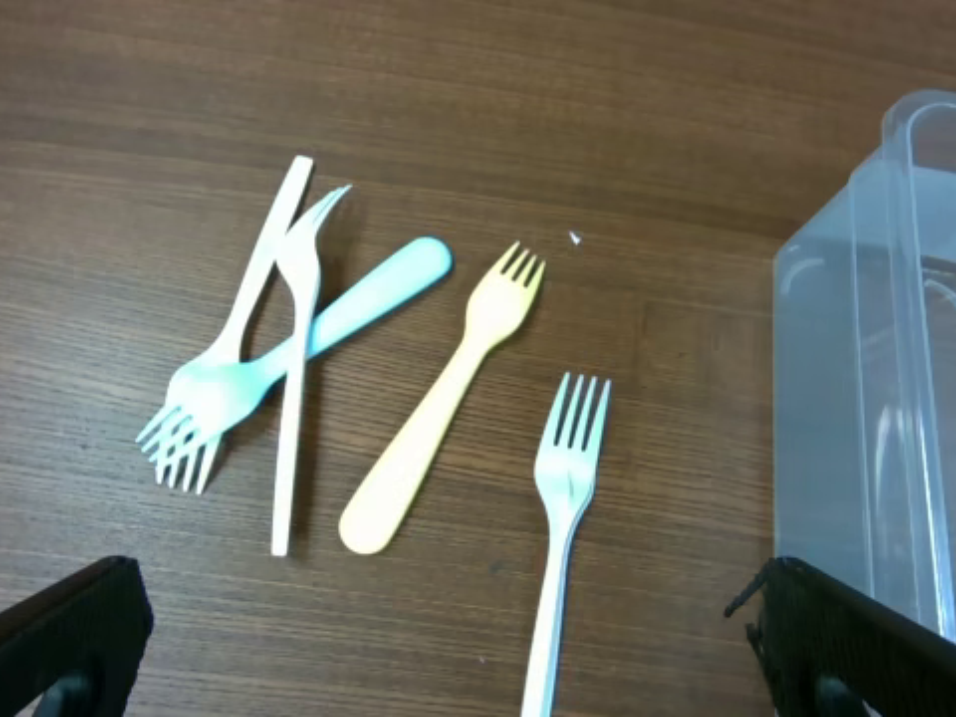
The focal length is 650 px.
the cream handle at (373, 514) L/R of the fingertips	left
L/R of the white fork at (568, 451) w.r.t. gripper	right
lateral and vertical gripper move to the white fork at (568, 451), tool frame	5 cm right / 9 cm down
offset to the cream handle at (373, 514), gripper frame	3 cm left / 10 cm down / 14 cm forward
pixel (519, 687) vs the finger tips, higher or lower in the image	lower
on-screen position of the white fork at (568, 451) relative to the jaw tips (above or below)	above
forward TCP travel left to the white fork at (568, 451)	17 cm
